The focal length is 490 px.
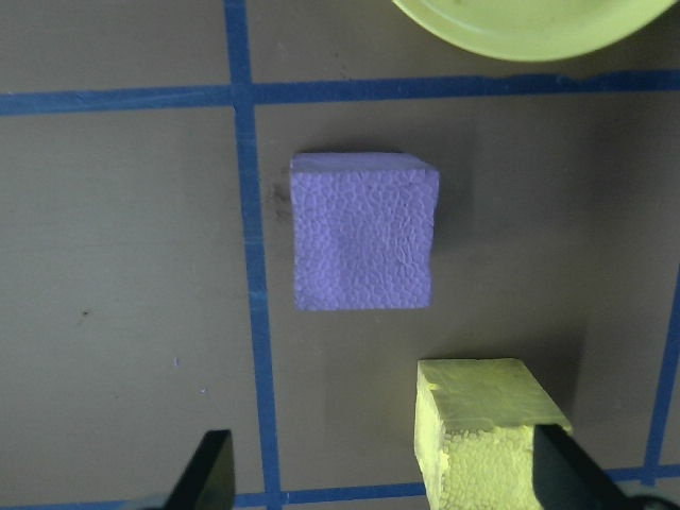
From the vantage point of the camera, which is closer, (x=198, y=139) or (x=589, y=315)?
(x=198, y=139)

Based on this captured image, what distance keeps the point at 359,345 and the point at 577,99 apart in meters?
0.171

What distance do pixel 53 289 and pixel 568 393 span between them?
0.973 ft

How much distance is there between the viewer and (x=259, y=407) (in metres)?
0.285

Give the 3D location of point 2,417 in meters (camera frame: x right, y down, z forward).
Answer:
(-0.196, 0.093, 0.280)

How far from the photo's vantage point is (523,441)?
22.4 cm

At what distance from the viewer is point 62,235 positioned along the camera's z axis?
0.251 meters

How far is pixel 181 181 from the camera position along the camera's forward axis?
0.807 feet

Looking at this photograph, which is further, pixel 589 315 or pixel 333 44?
pixel 589 315

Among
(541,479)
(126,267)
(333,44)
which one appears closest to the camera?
(541,479)

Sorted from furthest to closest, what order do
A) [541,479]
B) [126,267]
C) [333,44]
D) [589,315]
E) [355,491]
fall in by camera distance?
[355,491] > [589,315] > [126,267] > [333,44] > [541,479]

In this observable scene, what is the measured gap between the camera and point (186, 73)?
0.232m

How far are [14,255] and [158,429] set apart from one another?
12.4 cm

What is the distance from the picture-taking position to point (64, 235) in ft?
0.824

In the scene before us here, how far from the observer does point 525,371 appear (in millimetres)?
271

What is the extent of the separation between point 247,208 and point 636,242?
8.28 inches

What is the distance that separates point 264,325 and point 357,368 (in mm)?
59

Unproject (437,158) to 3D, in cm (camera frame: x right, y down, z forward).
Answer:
(4.7, -4.8, 24.9)

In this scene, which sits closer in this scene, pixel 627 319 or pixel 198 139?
pixel 198 139

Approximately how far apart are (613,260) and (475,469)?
136 millimetres

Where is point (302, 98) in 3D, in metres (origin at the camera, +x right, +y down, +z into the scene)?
(-0.020, -0.076, 0.238)

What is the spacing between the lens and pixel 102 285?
26.0cm

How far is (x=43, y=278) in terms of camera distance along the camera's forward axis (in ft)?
0.844
